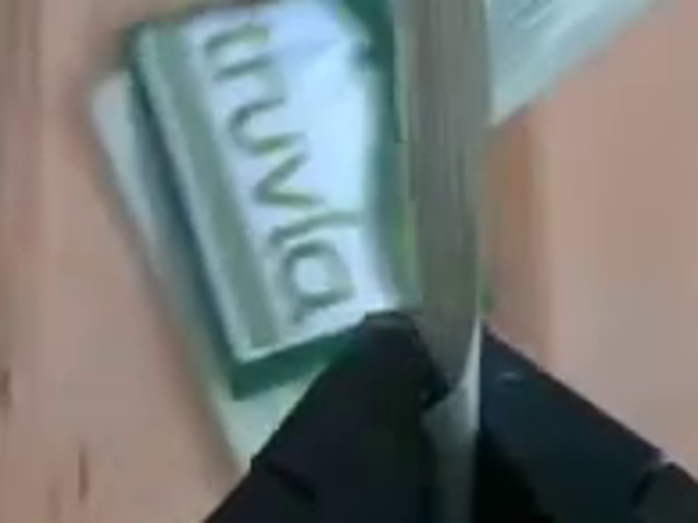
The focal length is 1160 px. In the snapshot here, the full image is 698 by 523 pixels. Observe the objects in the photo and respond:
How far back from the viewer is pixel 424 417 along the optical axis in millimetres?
87

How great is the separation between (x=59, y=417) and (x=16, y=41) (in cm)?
5.0

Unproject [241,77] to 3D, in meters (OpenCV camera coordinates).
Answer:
(-0.015, -0.026, 0.160)

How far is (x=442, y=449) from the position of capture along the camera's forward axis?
9.0cm

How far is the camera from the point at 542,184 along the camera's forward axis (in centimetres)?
17.2

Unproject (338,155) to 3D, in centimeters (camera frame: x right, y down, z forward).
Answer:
(-0.2, -1.5, 16.2)

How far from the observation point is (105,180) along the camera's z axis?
15.6 cm

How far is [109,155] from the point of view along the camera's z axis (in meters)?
0.16

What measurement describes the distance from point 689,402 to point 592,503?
11.0 cm

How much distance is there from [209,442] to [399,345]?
0.06m

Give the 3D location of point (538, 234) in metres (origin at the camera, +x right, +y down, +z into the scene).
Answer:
(0.028, -0.004, 0.171)

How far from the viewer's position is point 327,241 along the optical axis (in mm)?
161

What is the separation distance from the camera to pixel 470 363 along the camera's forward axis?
3.65 inches

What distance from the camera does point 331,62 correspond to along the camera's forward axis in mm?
163

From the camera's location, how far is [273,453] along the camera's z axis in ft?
0.26

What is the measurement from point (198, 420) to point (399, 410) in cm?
7.5
